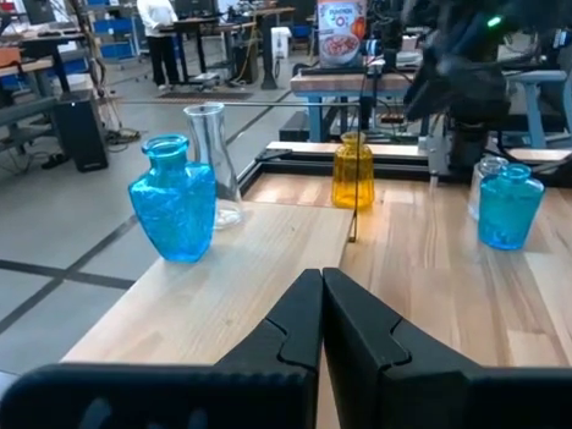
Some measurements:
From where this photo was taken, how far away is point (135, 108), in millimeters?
Roughly 4863 millimeters.
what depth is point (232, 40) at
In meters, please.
Roughly 5.288 meters.
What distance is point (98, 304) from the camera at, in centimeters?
Roughly 174.9 centimeters.
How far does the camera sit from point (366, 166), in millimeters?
Roughly 583 millimeters.
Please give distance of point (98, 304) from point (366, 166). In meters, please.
Roughly 1.576 meters.
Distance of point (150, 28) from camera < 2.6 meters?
Nope.
